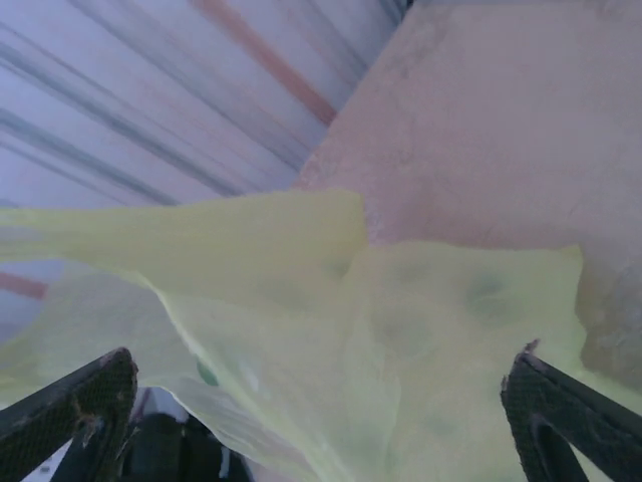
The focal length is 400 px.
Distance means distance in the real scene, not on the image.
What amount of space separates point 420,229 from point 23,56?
550 millimetres

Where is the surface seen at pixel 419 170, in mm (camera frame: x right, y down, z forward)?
(133, -90, 518)

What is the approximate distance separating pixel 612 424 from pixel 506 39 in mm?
573

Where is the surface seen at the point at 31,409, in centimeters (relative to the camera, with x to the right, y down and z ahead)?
(-4.5, 2.7, 6.2)

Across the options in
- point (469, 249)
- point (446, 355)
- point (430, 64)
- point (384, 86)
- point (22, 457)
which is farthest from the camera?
point (384, 86)

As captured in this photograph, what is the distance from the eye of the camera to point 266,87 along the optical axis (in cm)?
68.2

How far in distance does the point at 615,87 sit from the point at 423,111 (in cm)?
22.3

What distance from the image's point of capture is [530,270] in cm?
36.7

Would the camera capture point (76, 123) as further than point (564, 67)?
Yes

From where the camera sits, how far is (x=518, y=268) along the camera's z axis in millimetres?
374

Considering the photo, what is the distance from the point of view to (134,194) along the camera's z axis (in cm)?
64.7

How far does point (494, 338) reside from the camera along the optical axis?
34.1 cm

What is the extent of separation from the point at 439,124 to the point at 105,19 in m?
0.473

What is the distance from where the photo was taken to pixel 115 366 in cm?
8.2

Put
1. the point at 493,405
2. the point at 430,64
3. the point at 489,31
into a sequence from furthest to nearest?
the point at 430,64, the point at 489,31, the point at 493,405

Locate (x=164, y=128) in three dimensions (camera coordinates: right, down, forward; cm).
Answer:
(-24.6, -17.6, 62.6)

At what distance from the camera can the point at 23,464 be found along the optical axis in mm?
61

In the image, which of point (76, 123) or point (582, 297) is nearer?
point (582, 297)

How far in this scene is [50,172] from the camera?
0.573 metres

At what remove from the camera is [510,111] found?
46.4 cm

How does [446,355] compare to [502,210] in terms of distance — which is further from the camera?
[502,210]

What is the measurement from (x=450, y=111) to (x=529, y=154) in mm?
135

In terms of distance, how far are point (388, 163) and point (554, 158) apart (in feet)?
0.700
